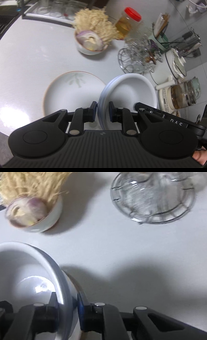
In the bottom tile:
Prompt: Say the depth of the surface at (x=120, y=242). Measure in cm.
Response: ~32.9 centimeters

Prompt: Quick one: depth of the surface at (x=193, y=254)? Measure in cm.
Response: ~28.7 centimeters

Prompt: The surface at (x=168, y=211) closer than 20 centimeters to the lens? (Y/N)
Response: N

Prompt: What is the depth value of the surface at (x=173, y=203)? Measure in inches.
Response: ~12.7 inches

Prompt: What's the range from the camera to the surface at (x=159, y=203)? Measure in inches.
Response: ~11.9 inches

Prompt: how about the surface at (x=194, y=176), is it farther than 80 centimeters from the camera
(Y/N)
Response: N

